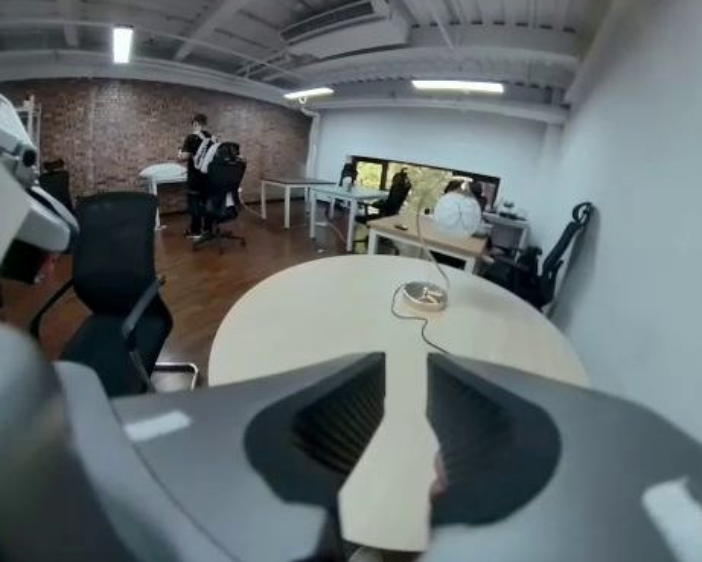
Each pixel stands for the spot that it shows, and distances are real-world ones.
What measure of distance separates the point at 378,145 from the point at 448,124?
61.24 inches

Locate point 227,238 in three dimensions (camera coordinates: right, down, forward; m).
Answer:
(-1.722, -0.542, 3.101)

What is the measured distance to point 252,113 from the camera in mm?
4041

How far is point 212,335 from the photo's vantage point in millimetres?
1533

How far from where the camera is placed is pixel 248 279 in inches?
88.82

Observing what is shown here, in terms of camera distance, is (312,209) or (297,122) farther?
(297,122)

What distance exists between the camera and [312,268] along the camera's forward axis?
2.858ft

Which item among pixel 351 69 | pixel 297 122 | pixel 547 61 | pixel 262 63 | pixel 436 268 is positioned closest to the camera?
pixel 436 268

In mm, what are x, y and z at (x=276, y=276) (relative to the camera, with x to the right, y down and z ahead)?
(-253, -12, 793)

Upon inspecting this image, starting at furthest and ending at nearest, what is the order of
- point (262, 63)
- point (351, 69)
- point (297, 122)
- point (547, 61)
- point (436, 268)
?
point (297, 122) > point (351, 69) > point (262, 63) > point (547, 61) > point (436, 268)

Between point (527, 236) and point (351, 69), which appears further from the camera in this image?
point (351, 69)

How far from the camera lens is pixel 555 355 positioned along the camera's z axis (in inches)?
18.25

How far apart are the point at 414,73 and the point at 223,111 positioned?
11.988 ft

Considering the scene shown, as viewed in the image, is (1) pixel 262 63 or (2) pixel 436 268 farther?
(1) pixel 262 63

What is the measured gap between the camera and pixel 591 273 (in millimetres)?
896

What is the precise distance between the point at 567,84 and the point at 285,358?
421.0 centimetres

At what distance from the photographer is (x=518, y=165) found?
9.030 ft

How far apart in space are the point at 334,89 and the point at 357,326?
5378mm

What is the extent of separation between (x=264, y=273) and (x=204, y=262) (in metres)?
0.728

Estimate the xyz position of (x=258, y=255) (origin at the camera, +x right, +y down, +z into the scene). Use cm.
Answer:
(-111.8, -28.8, 276.0)

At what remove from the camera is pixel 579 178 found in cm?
124.0

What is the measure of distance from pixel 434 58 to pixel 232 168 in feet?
10.277

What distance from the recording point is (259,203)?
510.3cm
